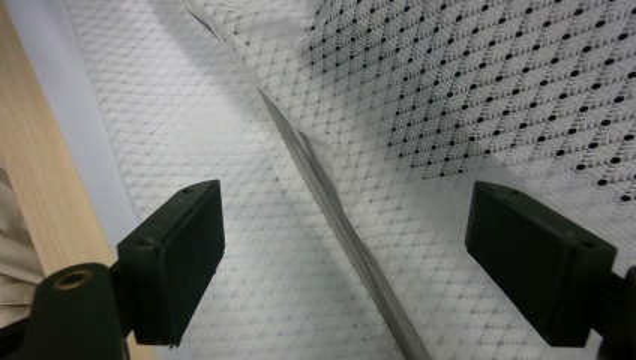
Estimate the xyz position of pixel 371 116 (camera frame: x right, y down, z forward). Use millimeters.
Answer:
(29, -34, 174)

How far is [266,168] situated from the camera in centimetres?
16.6

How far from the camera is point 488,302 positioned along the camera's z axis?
14.4 centimetres

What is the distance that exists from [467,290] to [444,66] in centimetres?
10.7

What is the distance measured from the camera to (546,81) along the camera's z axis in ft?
0.484

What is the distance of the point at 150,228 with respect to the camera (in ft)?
0.228

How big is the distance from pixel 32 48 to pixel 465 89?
241 millimetres

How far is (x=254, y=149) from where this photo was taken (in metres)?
0.169

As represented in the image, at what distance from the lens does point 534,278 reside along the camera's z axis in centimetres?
7.3

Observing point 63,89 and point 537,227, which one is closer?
point 537,227

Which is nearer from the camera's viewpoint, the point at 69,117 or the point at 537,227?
the point at 537,227

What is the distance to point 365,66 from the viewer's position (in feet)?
0.570

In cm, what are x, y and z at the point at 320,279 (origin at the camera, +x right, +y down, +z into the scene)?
(0.1, 4.6, 15.1)

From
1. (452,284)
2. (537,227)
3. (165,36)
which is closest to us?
(537,227)

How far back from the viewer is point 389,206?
6.35 inches

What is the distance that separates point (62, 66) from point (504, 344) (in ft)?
0.872

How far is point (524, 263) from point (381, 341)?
8.8cm
